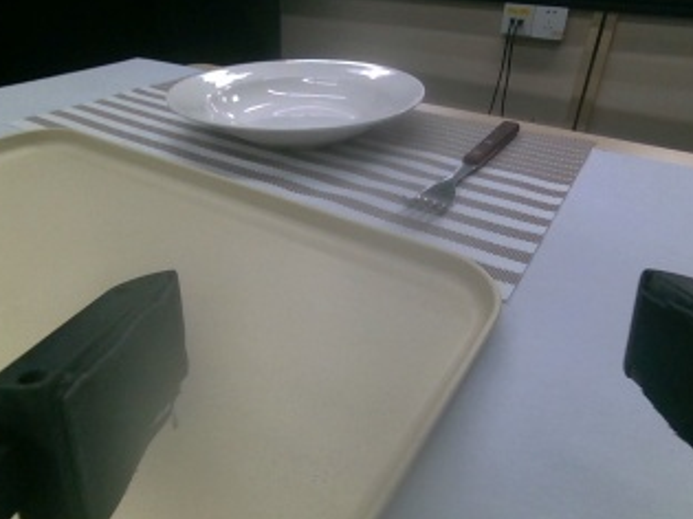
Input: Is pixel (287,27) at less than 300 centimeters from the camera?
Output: Yes.
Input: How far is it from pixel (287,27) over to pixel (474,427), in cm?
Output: 171.5 centimeters.
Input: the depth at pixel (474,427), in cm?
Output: 16.5 centimeters.
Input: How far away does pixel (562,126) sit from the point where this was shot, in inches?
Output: 55.8 inches.
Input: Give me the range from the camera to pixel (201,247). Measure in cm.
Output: 25.5 centimeters.
